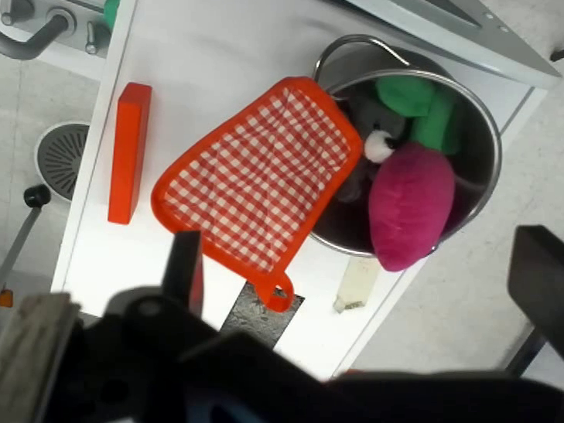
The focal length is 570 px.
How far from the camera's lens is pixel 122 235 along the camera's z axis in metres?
0.416

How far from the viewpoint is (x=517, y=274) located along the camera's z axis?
162 mm

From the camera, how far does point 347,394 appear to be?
0.279ft

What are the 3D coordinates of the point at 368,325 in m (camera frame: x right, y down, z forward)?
(0.067, 0.088, 0.447)

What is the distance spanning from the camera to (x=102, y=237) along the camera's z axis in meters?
0.417

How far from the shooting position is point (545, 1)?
1.087 meters

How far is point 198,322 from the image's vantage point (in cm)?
11.0

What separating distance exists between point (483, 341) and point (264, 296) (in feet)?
4.756

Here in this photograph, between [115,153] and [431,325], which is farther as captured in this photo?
[431,325]

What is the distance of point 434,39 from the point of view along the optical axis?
0.285 m

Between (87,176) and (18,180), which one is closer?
(87,176)

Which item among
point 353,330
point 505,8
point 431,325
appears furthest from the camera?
point 431,325

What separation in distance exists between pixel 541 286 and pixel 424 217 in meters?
0.165

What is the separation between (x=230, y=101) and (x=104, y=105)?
8.1 centimetres

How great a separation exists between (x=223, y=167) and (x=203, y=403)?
201 millimetres

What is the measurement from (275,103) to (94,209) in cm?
19.4

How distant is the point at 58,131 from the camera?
1.287 metres

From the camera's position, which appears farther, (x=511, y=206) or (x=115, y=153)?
(x=511, y=206)

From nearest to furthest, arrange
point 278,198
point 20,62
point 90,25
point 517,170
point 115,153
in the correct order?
point 278,198
point 115,153
point 90,25
point 20,62
point 517,170

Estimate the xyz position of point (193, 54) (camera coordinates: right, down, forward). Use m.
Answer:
(-0.054, -0.096, 0.341)

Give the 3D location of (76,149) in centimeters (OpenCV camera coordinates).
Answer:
(-48.8, -14.7, 132.0)

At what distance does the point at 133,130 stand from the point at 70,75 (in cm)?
99.2

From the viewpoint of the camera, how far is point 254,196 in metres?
0.308
